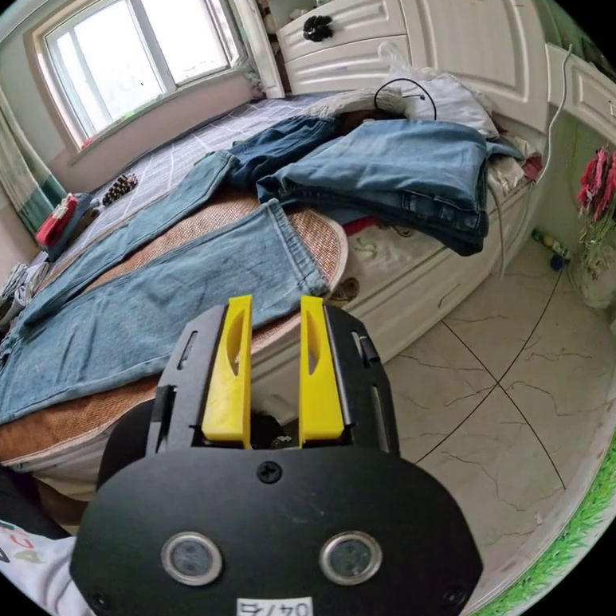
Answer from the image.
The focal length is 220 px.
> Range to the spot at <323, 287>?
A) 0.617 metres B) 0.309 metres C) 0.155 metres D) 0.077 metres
B)
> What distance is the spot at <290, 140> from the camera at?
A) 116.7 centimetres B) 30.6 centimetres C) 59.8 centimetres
C)
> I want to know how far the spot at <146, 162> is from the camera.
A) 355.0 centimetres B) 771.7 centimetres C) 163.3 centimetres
C)
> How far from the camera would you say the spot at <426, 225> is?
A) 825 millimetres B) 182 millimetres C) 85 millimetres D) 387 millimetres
D)
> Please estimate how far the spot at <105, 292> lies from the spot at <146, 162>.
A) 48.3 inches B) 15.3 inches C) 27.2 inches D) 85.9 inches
D)
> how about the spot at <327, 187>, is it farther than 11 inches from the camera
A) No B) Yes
B)
